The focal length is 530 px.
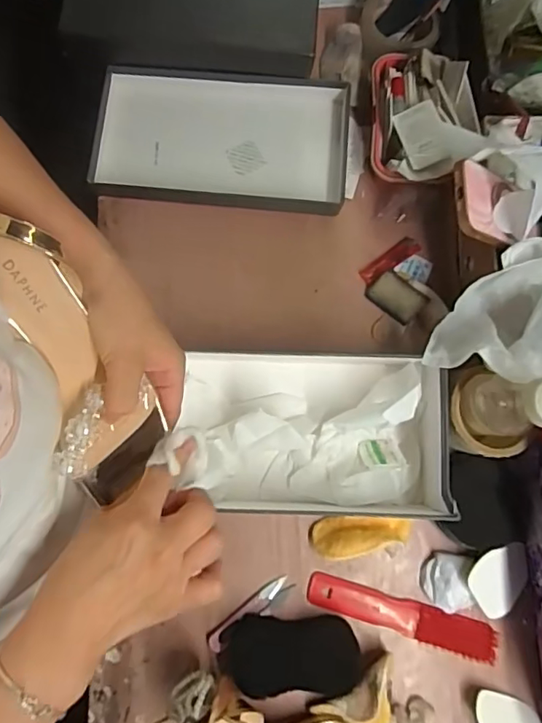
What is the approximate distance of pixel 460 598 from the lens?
580mm

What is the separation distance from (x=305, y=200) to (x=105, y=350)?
343 mm

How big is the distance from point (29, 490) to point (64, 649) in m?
0.093

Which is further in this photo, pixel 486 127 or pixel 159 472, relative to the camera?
pixel 486 127

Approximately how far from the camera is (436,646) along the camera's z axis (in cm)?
59.4

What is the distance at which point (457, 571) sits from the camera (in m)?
0.583

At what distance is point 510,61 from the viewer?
24.68 inches

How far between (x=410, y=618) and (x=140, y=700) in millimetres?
286

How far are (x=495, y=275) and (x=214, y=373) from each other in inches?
12.07

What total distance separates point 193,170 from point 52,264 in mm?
353

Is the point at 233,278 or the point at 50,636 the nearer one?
the point at 50,636

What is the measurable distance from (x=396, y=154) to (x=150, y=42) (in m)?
0.306

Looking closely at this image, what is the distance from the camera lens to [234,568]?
22.83 inches

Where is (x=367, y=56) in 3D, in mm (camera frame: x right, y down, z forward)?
(129, -407, 674)

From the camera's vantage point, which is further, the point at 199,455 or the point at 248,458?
the point at 248,458

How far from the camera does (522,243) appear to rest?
0.513m

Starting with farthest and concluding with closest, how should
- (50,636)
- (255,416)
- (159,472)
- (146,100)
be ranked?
(146,100) > (255,416) > (159,472) > (50,636)

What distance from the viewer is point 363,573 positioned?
0.600 m

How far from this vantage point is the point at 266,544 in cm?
58.9

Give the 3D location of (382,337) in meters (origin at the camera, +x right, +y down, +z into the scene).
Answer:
(0.129, -0.032, 0.634)

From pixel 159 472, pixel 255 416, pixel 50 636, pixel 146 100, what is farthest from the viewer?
pixel 146 100

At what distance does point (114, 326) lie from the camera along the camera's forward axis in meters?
0.349

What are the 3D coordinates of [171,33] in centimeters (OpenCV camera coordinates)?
(-11.2, -37.3, 55.2)
